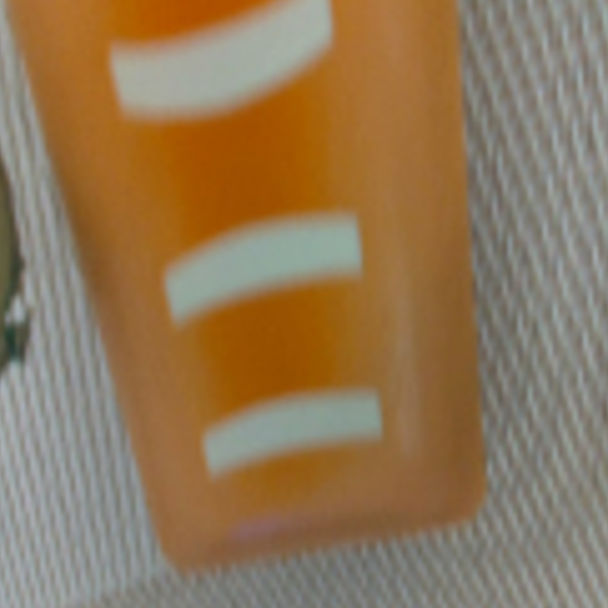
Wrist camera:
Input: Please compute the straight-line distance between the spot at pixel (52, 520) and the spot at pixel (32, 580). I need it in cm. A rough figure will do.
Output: 1
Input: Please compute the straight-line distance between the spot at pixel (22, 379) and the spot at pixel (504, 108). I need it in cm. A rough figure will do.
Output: 7
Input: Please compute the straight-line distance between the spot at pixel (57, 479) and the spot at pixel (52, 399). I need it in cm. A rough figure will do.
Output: 1
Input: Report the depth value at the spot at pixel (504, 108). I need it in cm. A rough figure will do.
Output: 7
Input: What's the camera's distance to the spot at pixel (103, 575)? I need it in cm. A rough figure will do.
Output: 9
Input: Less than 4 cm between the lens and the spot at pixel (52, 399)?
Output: no
